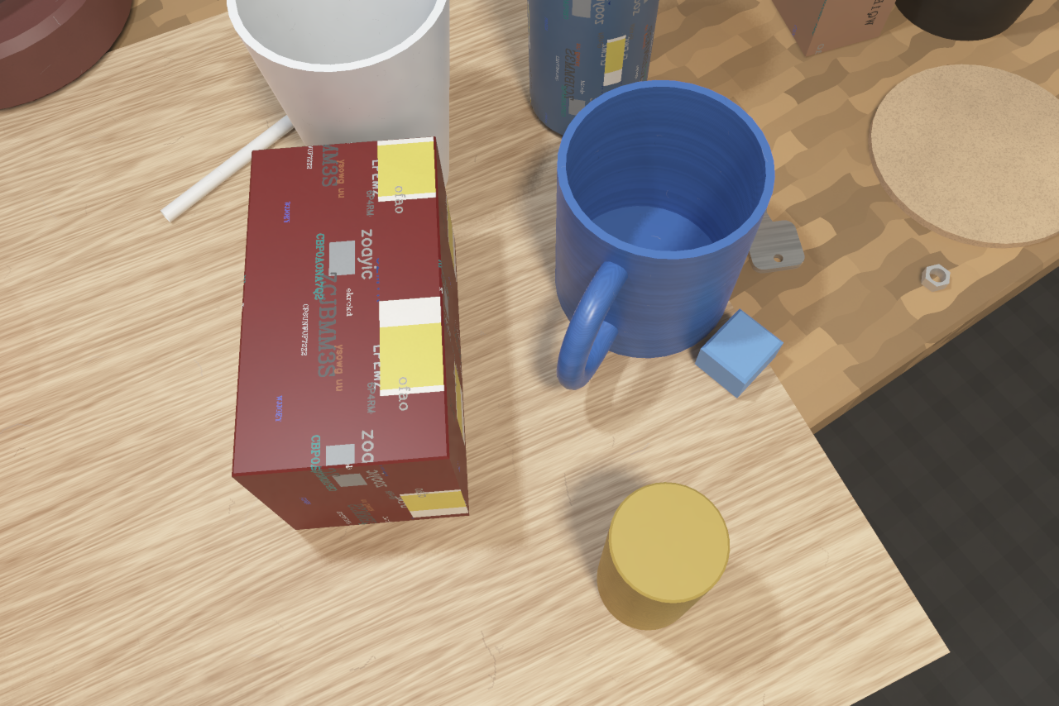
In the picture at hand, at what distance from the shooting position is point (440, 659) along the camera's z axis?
1.013 ft

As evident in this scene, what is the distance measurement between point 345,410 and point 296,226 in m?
0.070

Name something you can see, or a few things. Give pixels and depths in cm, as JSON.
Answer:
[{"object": "block", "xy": [738, 353], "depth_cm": 33.6}, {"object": "mug", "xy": [656, 198], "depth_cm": 37.3}]

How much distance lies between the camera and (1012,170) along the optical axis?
0.385 metres

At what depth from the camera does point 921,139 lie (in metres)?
0.393

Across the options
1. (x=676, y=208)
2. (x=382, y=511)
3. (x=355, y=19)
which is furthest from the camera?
(x=676, y=208)

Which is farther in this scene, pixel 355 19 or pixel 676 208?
pixel 676 208

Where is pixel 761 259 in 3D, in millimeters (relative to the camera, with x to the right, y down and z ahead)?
(98, -40, 370)

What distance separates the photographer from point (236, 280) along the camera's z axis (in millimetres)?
373

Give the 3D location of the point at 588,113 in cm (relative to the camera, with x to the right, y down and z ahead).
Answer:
(2.1, -8.4, 30.6)

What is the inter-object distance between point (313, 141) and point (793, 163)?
0.692ft

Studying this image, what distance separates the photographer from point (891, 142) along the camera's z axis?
0.392m

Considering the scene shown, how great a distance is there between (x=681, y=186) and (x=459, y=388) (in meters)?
0.125

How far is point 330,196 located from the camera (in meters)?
0.301

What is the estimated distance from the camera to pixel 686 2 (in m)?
0.434

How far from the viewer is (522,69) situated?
0.417 meters

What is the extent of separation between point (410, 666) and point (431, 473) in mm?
81

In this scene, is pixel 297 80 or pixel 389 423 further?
pixel 297 80
